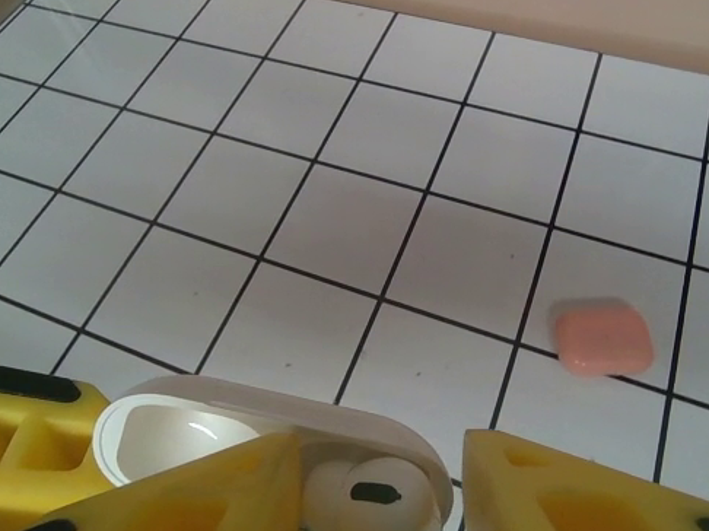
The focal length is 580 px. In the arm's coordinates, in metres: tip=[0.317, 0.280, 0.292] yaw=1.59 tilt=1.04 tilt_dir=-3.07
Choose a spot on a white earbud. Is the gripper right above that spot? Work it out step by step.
White earbud: pixel (358, 495)
Going straight down, the gripper lands at: (381, 462)
Gap right in the image: about -0.003 m
Gap up in the image: about -0.006 m
Image right, in the arm's axes = (cos(yaw), sin(yaw)) = (cos(1.59), sin(1.59)) = (-0.019, 1.000)
Image up, in the arm's axes = (-sin(yaw), cos(yaw)) = (-1.000, -0.019)
Move = gap right * image right + gap up * image up = -0.003 * (-0.019, 1.000) + (-0.006) * (-1.000, -0.019) = (0.006, -0.003) m
Goal = tip + move = (0.317, 0.280) + (0.006, -0.003) = (0.323, 0.277) m
Distance to move = sqrt(0.006^2 + (-0.003)^2) = 0.007 m
Lined up (within 0.02 m)? 0.007 < 0.02, so yes
